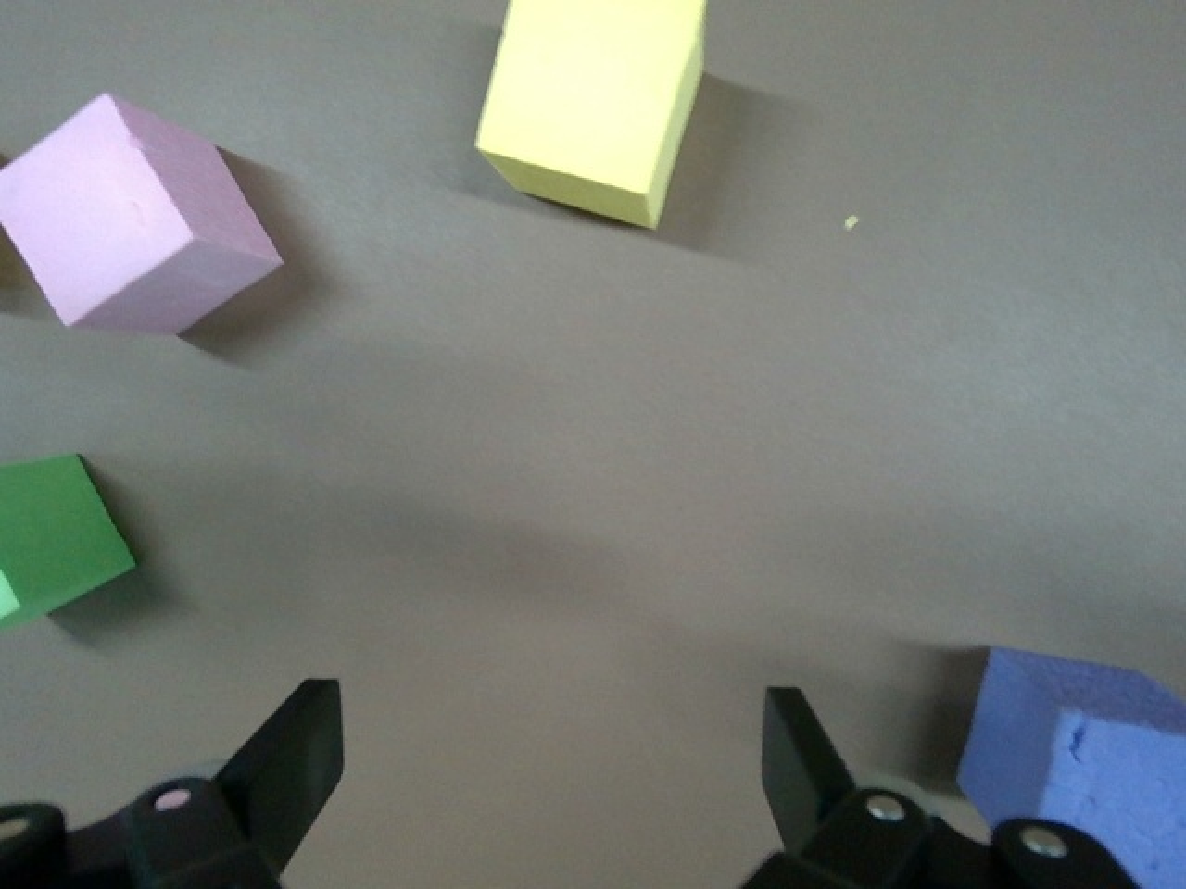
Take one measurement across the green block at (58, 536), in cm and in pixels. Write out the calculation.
True size ≈ 6.5 cm
Edges: (47, 460), (69, 602)
Size in pixels = √((69 − 47)² + (602 − 460)²) = 144 px
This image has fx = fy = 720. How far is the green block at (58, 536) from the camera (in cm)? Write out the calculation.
Depth = focal length × true size ÷ size in pixels = 720 × 6.5 ÷ 144 = 32.5 cm
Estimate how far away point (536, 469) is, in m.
0.306
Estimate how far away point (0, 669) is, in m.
0.353
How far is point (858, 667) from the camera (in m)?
0.298
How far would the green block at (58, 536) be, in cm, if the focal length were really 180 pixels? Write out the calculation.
Depth = focal length × true size ÷ size in pixels = 180 × 6.5 ÷ 144 = 8.1 cm
